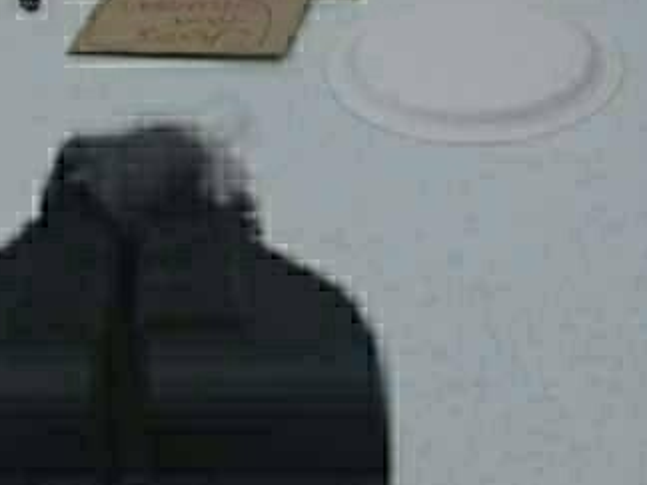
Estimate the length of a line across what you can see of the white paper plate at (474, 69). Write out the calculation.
Physical span ≈ 21.1 cm
Opposite edges: (328, 69), (622, 69)
Apparent span = 622 − 328 = 294 px
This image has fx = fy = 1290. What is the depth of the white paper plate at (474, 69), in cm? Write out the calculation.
Distance from the camera = focal length × physical span / apparent span = 1290 × 21.1 / 294 = 92.6 cm
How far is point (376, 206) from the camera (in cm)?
83.2
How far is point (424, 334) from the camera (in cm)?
73.3
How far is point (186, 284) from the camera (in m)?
0.123
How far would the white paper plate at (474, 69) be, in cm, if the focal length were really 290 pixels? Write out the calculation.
Distance from the camera = focal length × physical span / apparent span = 290 × 21.1 / 294 = 20.8 cm
